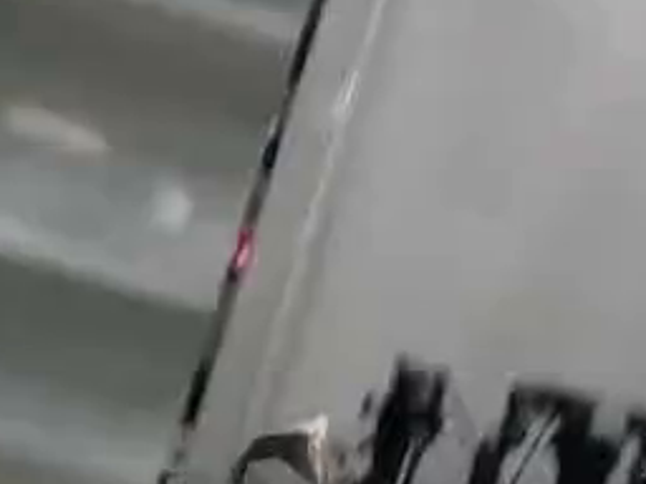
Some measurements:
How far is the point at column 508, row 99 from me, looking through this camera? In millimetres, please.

1552 mm, roughly.

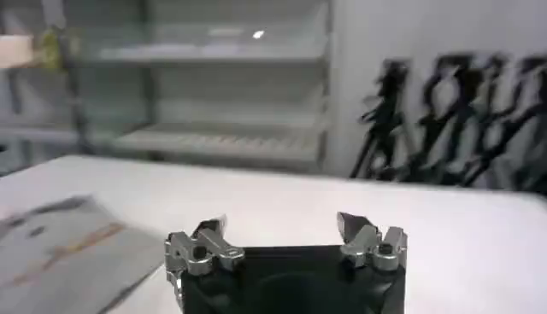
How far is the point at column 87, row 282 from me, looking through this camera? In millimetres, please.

355 mm, roughly.

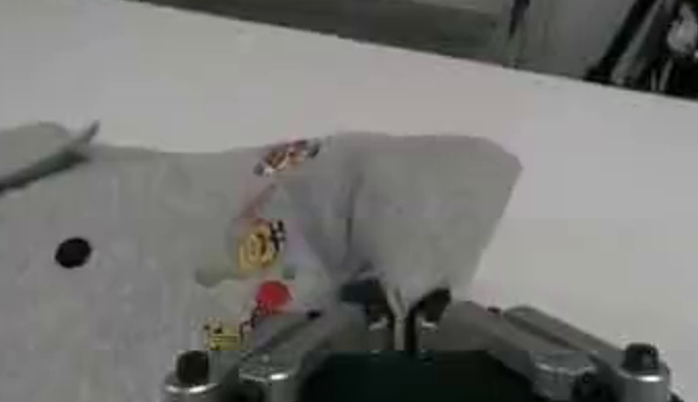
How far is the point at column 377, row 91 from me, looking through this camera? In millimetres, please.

473 mm, roughly.

